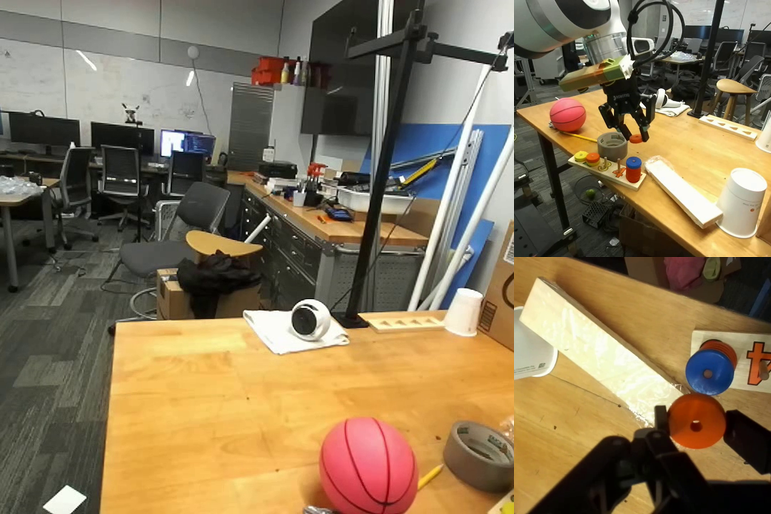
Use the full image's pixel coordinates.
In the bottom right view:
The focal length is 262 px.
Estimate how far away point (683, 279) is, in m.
0.999
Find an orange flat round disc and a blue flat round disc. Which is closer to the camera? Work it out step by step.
Orange flat round disc: at (698, 412), depth ≈ 15.4 cm
Blue flat round disc: at (709, 361), depth ≈ 20.1 cm
Comparison: 15.4 < 20.1
Closer to the camera: orange flat round disc
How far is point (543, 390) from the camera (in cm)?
35.4
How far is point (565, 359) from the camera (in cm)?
32.5
